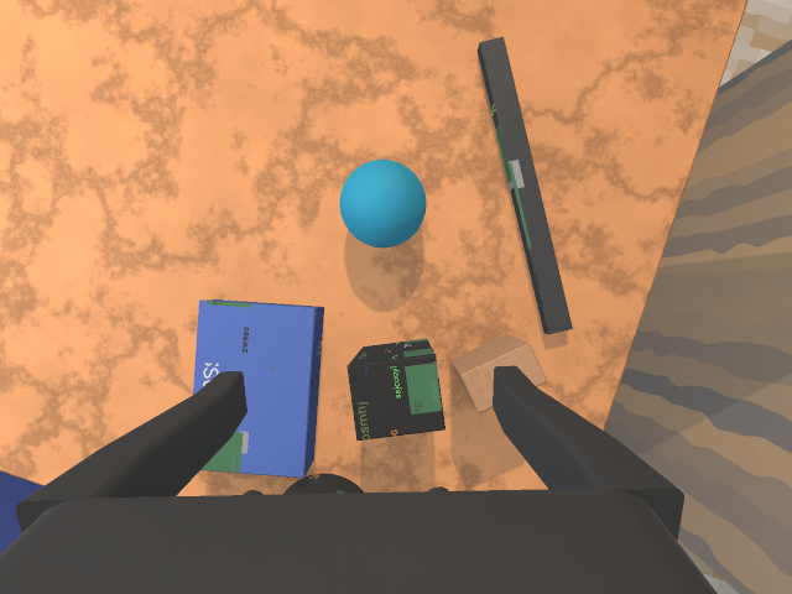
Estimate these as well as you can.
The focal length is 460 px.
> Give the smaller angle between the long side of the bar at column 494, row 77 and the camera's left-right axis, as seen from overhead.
roughly 77 degrees
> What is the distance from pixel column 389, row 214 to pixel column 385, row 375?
roughly 0.098 meters
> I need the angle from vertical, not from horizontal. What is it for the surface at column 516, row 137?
roughly 90 degrees
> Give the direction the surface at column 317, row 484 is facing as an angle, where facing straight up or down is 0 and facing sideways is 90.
roughly 90 degrees
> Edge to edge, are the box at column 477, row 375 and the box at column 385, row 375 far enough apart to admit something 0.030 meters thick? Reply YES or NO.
NO
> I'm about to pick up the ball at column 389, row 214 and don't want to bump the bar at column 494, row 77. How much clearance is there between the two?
roughly 0.064 meters
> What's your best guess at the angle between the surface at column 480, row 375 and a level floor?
roughly 1 degree
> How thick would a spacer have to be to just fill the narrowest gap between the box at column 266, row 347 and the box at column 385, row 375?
roughly 0.030 meters
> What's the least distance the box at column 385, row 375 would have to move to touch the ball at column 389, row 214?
roughly 0.066 meters
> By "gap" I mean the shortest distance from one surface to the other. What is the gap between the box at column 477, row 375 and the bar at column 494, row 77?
roughly 0.025 meters
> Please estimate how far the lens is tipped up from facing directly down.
roughly 1 degree
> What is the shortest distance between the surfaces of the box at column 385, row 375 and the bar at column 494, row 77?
roughly 0.082 meters
